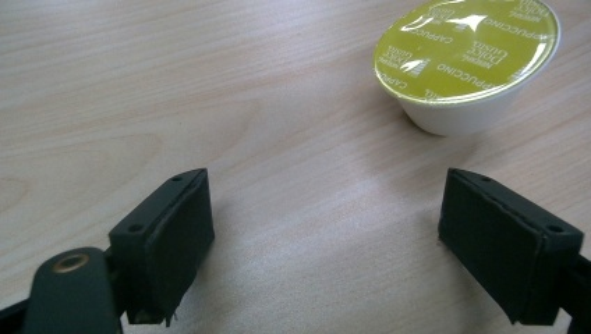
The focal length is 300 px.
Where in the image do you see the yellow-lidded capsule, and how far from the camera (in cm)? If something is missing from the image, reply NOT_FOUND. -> (466,63), 9.8 cm
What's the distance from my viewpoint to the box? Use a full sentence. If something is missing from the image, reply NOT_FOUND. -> NOT_FOUND
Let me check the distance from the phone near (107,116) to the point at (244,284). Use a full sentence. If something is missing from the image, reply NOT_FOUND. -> NOT_FOUND
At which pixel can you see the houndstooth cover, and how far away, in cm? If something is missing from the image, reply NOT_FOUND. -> NOT_FOUND
